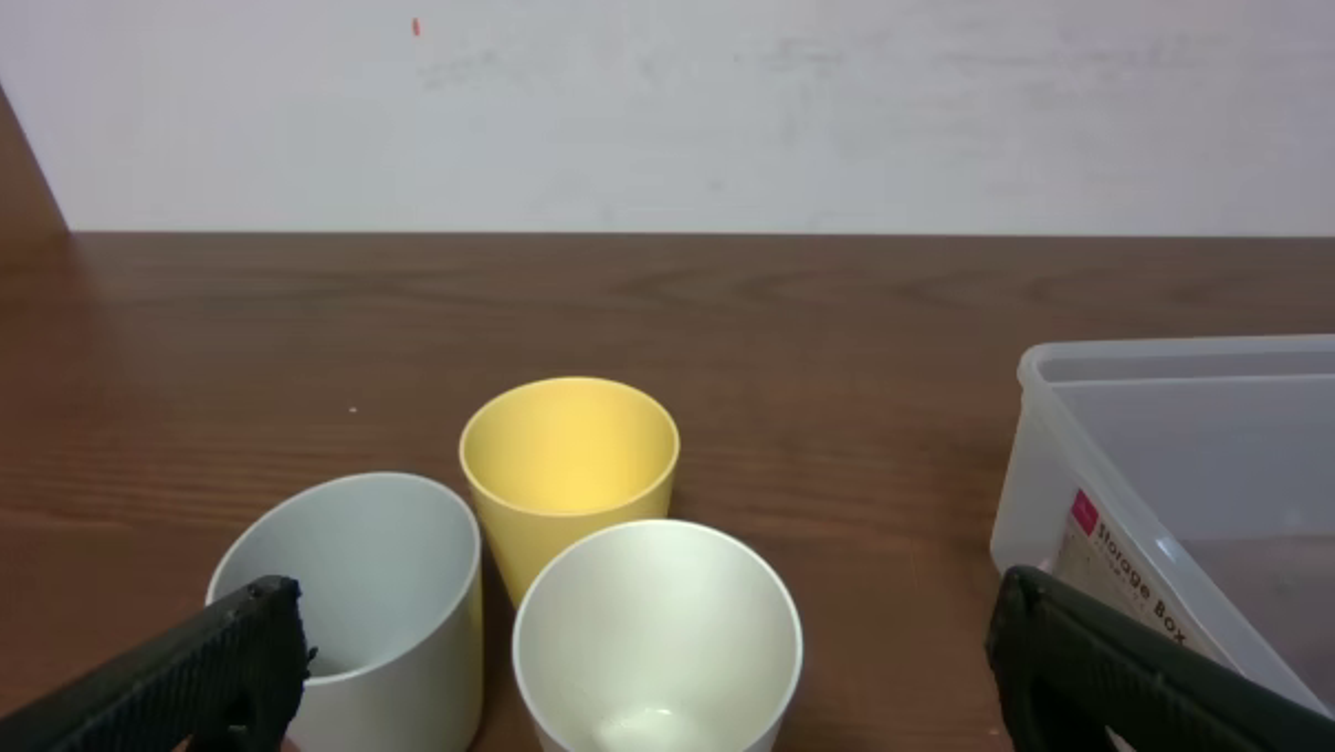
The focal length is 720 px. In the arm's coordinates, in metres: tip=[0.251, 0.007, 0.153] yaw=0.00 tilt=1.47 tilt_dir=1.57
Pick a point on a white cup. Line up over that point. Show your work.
White cup: at (659, 642)
Where the gripper would land: below the picture
Gap right in the picture: about 0.010 m
Gap up in the picture: about 0.088 m
Picture right, in the arm's axes = (cos(yaw), sin(yaw)) = (cos(0.00), sin(0.00)) = (1.000, 0.000)
Picture up, in the arm's axes = (-sin(yaw), cos(yaw)) = (0.000, 1.000)
Move = gap right * picture right + gap up * picture up = 0.010 * (1.000, 0.000) + 0.088 * (0.000, 1.000) = (0.010, 0.088) m
New position = tip + move = (0.251, 0.007) + (0.010, 0.088) = (0.261, 0.095) m
Distance to move = sqrt(0.010^2 + 0.088^2) = 0.089 m
Lined up before the move (within 0.02 m)? 0.089 >= 0.02, so no
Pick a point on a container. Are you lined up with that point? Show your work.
Container: at (1170, 476)
Where the gripper would land: below the picture
Gap right in the picture: about 0.227 m
Gap up in the picture: about 0.166 m
Picture right, in the arm's axes = (cos(yaw), sin(yaw)) = (cos(0.00), sin(0.00)) = (1.000, 0.000)
Picture up, in the arm's axes = (-sin(yaw), cos(yaw)) = (0.000, 1.000)
Move = gap right * picture right + gap up * picture up = 0.227 * (1.000, 0.000) + 0.166 * (0.000, 1.000) = (0.227, 0.166) m
New position = tip + move = (0.251, 0.007) + (0.227, 0.166) = (0.478, 0.173) m
Distance to move = sqrt(0.227^2 + 0.166^2) = 0.281 m
Lined up (within 0.02 m)? 0.281 >= 0.02, so no
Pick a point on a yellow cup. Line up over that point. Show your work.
Yellow cup: at (571, 443)
Where the gripper would land: below the picture
Gap right in the picture: about -0.025 m
Gap up in the picture: about 0.169 m
Picture right, in the arm's axes = (cos(yaw), sin(yaw)) = (cos(0.00), sin(0.00)) = (1.000, 0.000)
Picture up, in the arm's axes = (-sin(yaw), cos(yaw)) = (0.000, 1.000)
Move = gap right * picture right + gap up * picture up = -0.025 * (1.000, 0.000) + 0.169 * (0.000, 1.000) = (-0.025, 0.169) m
New position = tip + move = (0.251, 0.007) + (-0.025, 0.169) = (0.226, 0.176) m
Distance to move = sqrt((-0.025)^2 + 0.169^2) = 0.171 m
Lined up before the move (within 0.02 m)? 0.171 >= 0.02, so no
